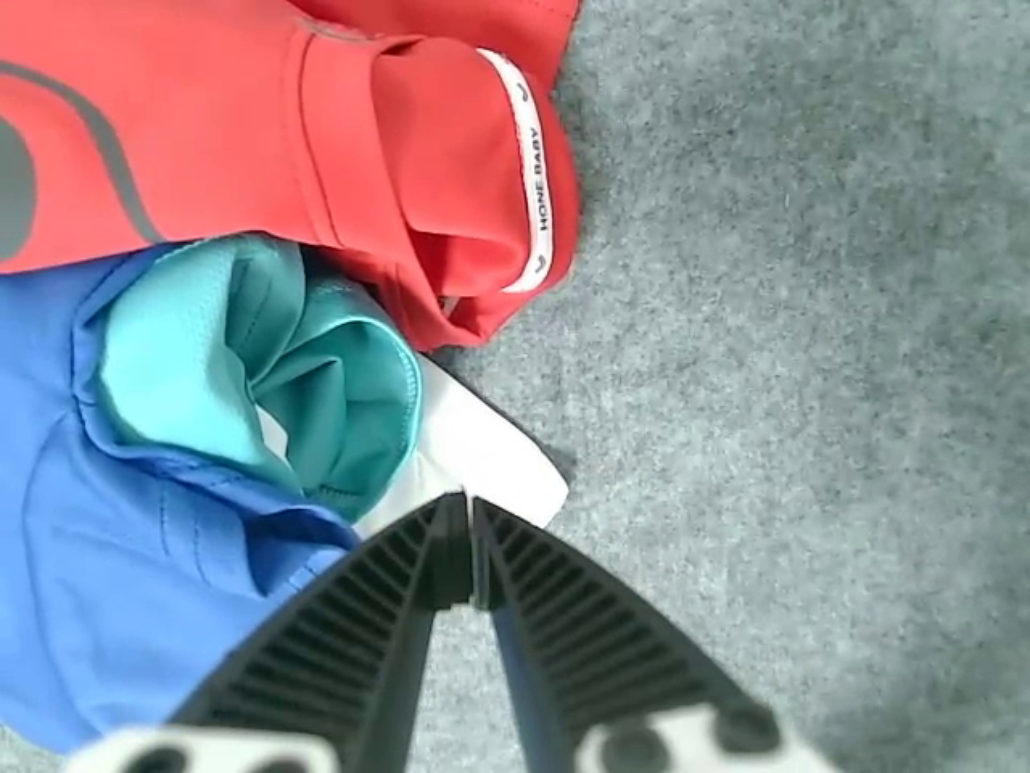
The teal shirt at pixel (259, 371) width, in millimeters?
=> 86 mm
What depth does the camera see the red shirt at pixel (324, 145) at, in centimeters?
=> 16 cm
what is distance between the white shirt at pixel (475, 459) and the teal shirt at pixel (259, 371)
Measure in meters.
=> 0.09 m
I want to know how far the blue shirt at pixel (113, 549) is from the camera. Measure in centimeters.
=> 17 cm
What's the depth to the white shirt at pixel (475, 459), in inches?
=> 10 in
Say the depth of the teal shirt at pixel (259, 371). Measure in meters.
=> 0.19 m
